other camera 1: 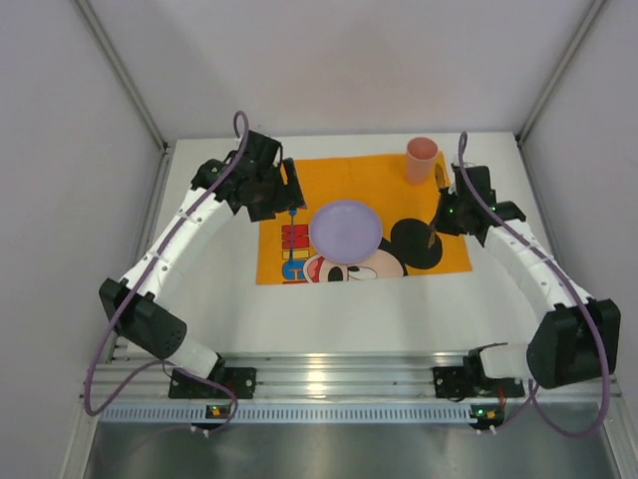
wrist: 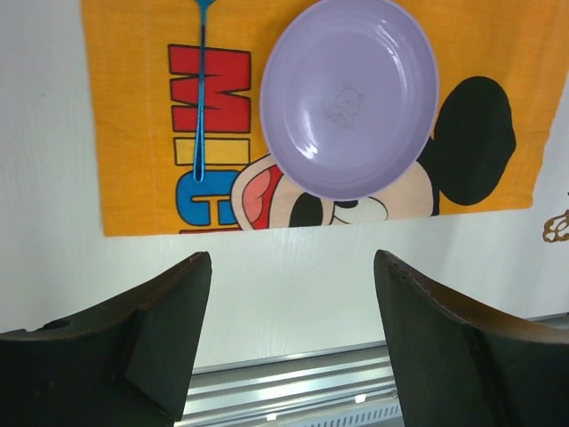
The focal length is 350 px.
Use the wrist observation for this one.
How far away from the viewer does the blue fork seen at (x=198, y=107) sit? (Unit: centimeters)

32.5

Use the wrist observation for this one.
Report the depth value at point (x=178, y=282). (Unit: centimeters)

10.8

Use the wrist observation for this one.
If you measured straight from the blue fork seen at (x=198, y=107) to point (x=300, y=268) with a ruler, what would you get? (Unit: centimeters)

21.6

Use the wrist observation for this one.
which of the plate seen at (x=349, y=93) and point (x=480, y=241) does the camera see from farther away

point (x=480, y=241)

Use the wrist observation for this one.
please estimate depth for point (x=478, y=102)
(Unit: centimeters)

42.4

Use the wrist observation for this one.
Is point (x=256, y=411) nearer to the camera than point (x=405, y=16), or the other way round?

point (x=405, y=16)

